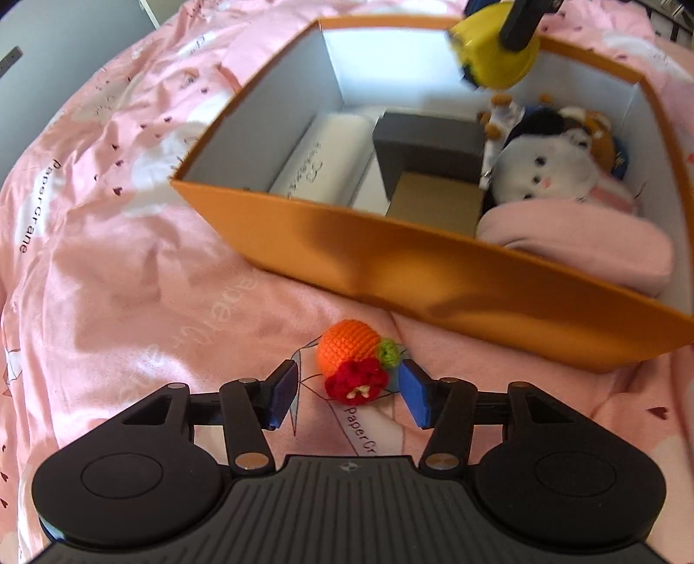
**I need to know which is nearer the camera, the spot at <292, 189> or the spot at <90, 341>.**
Between the spot at <292, 189> and the spot at <90, 341>, the one that comes first in depth is the spot at <90, 341>.

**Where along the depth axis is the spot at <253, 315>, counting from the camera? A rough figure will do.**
The distance from the camera to the spot at <253, 315> is 0.22 m.

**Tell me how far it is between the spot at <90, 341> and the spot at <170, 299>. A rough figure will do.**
The distance of the spot at <90, 341> from the spot at <170, 299> is about 0.07 m.

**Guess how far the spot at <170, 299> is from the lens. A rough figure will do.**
Relative to the camera, the spot at <170, 299> sits at a depth of 0.22 m.

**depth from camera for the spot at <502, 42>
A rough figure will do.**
From the lens, the spot at <502, 42> is about 0.10 m away.

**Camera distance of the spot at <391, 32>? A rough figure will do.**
Judging by eye, the spot at <391, 32> is 0.21 m from the camera.

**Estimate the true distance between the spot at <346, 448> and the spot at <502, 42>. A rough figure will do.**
The 3D distance between the spot at <346, 448> and the spot at <502, 42> comes to 0.23 m.

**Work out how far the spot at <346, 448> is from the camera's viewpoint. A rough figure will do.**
The spot at <346, 448> is at a depth of 0.17 m.

